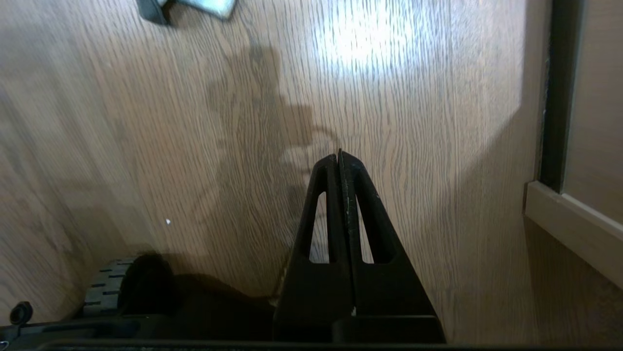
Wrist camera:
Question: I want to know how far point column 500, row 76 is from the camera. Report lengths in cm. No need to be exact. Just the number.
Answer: 44

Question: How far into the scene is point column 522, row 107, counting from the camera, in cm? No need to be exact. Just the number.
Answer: 45

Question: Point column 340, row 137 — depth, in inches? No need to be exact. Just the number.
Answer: 18

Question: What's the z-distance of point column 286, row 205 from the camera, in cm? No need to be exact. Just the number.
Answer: 51

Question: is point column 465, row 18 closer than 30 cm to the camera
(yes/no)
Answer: No

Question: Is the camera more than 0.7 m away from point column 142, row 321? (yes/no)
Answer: No

